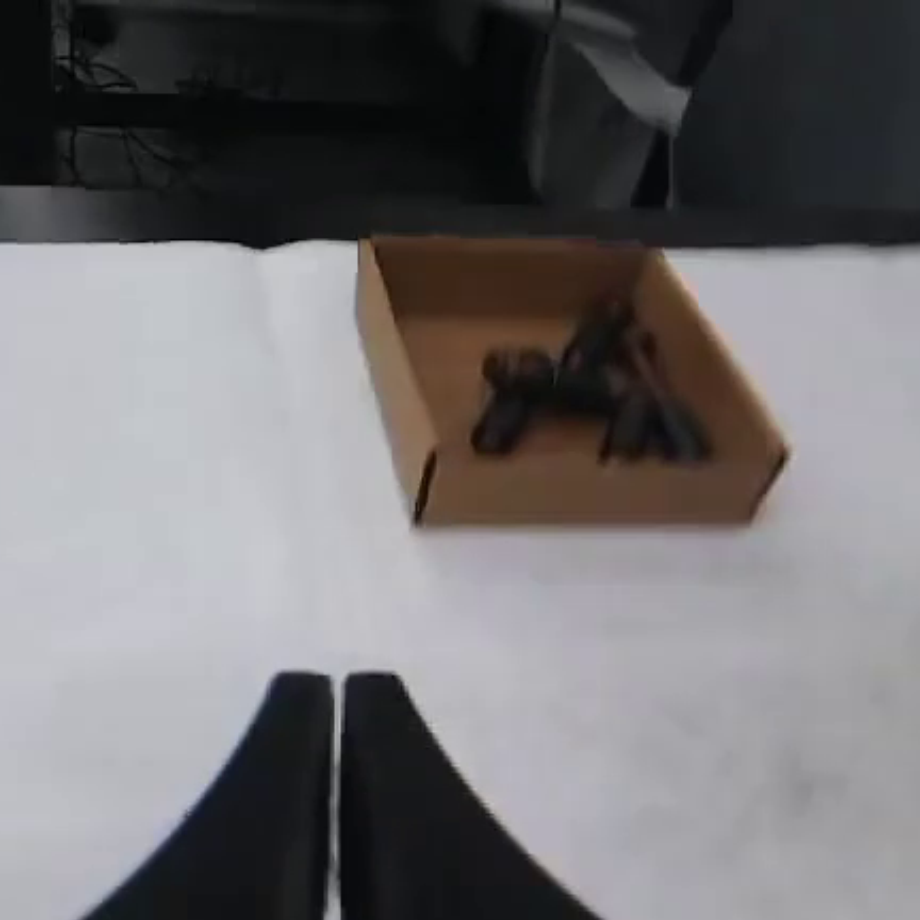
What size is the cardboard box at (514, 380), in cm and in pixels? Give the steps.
Physical size ~ 16.1 cm
Endpoints: (374, 382), (746, 379)
Size in the image = sqrt((746 - 374)**2 + (382 - 379)**2) = 372 px
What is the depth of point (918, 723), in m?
0.38
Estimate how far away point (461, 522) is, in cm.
41.2
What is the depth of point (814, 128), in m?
1.06
